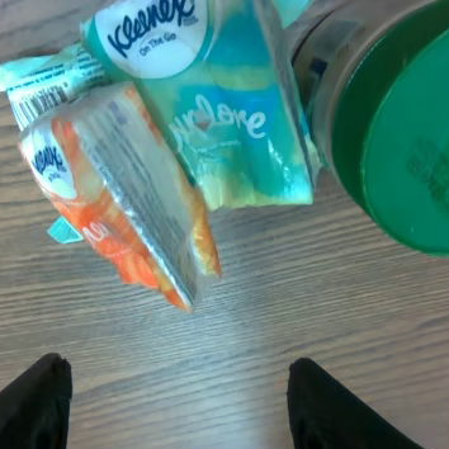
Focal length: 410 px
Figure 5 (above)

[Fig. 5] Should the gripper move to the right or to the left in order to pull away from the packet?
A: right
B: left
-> A
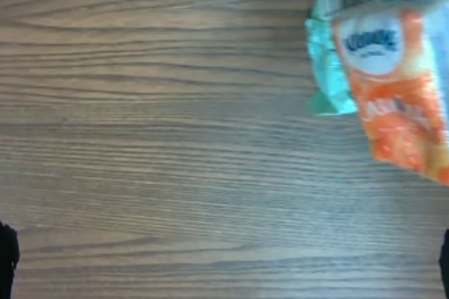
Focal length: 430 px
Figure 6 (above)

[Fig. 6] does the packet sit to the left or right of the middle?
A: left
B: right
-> B
